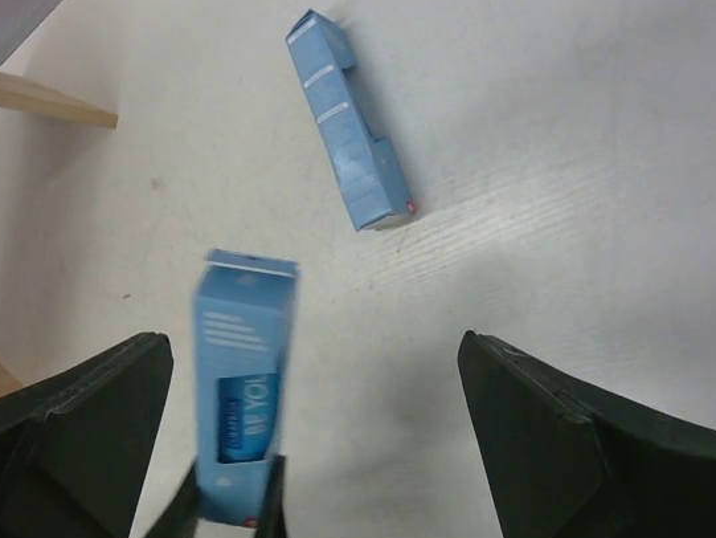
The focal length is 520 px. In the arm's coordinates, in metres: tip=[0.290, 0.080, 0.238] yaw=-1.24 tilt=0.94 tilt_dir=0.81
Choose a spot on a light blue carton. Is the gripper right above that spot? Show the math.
Light blue carton: at (244, 308)
Going straight down, the gripper lands at: (500, 278)
Gap right in the picture ≈ -0.054 m
Gap up in the picture ≈ 0.000 m
Picture right, in the arm's axes = (cos(yaw), sin(yaw)) = (cos(-1.24), sin(-1.24)) = (0.325, -0.946)
Picture up, in the arm's axes = (-sin(yaw), cos(yaw)) = (0.946, 0.325)
Move = gap right × picture right + gap up × picture up = -0.054 × (0.325, -0.946) + 0.000 × (0.946, 0.325) = (-0.018, 0.051) m
Goal = tip + move = (0.290, 0.080) + (-0.018, 0.051) = (0.272, 0.131) m
Length of the move = √((-0.018)² + 0.051²) = 0.054 m
Lined up (within 0.02 m)? 0.054 ≥ 0.02, so no
